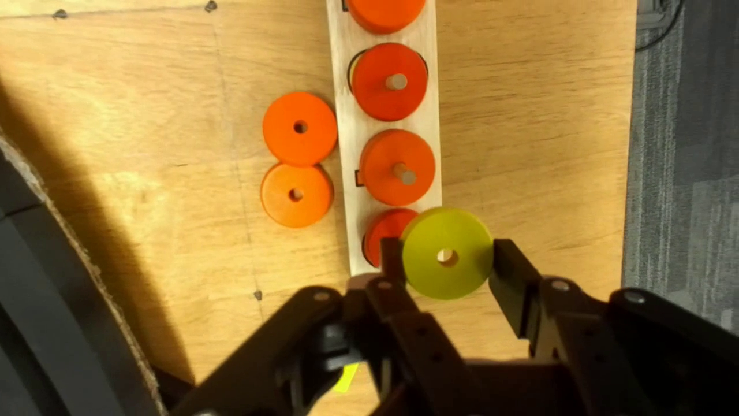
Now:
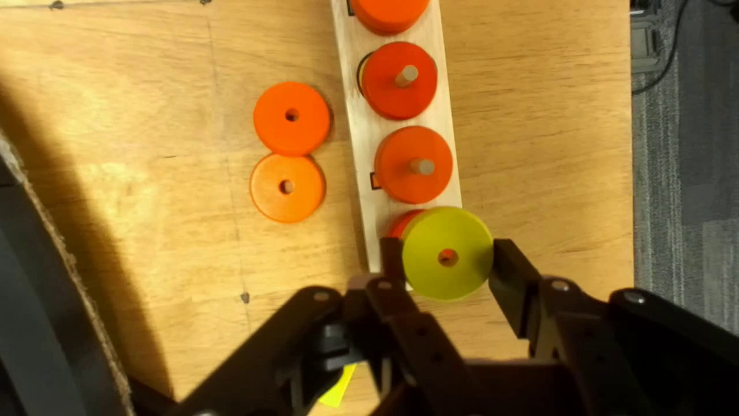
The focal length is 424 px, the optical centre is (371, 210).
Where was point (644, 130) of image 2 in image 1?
[644, 90]
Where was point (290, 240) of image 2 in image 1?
[299, 241]
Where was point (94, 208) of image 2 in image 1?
[111, 215]
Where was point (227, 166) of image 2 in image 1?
[237, 173]
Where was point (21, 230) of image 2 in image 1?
[49, 249]
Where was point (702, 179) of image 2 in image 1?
[697, 140]
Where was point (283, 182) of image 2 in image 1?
[292, 191]
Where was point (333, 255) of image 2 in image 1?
[340, 255]
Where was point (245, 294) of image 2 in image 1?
[257, 292]
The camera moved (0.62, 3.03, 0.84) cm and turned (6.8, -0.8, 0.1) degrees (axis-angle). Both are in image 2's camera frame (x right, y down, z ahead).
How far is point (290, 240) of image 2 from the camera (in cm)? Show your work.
In image 1: (299, 241)
Lens distortion: small
With the camera's turn undone = (299, 241) rotated by (-6.8, 0.8, -0.1) degrees = (304, 292)
Disparity in y = 292 - 240 = 52 px
Pixels from centre = 292 - 210 = 82 px
Depth = (focal length × move down - pixels from centre × move ahead) / disparity = (424 × 3.03 - 82 × 0.84) / 52 = (1284.72 - 68.88) / 52 = 1215.84 / 52 = 23.4 cm
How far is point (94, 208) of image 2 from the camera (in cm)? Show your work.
In image 1: (111, 215)
Lens distortion: small
With the camera's turn undone = (111, 215) rotated by (-6.8, 0.8, -0.1) degrees = (117, 266)
Disparity in y = 266 - 208 = 58 px
Pixels from centre = 266 - 210 = 56 px
Depth = (focal length × move down - pixels from centre × move ahead) / disparity = (424 × 3.03 - 56 × 0.84) / 58 = (1284.72 - 47.04) / 58 = 1237.68 / 58 = 21.3 cm
